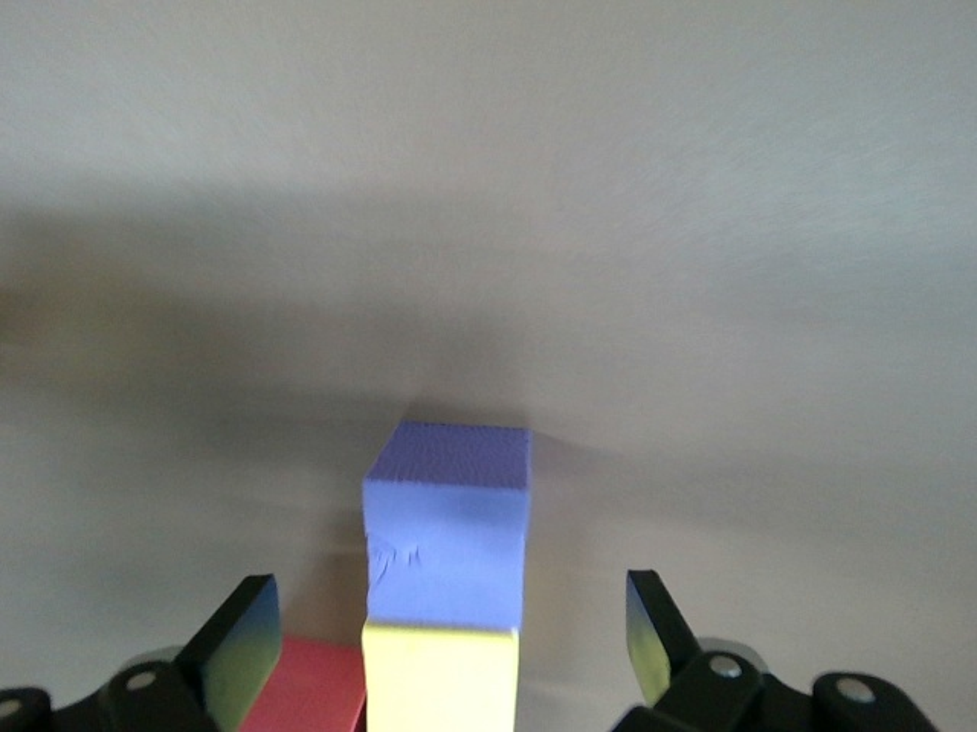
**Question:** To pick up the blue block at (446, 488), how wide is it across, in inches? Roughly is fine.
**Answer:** 2 inches

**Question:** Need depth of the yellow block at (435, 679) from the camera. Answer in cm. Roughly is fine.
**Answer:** 23 centimeters

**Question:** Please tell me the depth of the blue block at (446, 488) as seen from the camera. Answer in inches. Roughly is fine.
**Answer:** 8 inches

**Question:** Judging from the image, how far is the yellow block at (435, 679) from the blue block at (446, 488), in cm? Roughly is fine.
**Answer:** 8 centimeters

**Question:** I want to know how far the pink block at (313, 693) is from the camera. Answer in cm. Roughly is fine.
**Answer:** 28 centimeters

